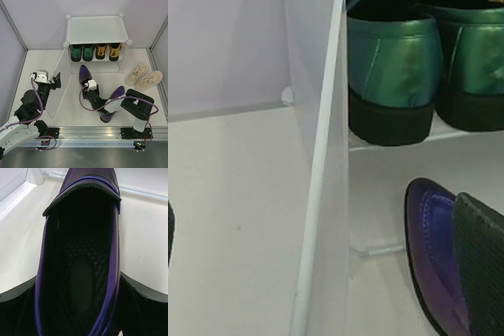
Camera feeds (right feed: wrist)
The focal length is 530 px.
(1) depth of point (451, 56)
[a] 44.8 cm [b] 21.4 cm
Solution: a
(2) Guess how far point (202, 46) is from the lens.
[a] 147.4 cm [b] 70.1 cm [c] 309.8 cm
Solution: b
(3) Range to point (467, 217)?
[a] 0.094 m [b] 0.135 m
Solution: b
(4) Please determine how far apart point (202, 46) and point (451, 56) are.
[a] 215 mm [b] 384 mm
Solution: b
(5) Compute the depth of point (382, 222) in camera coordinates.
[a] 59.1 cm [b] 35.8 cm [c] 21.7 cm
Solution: a
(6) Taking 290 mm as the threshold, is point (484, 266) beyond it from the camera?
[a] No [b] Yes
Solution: a
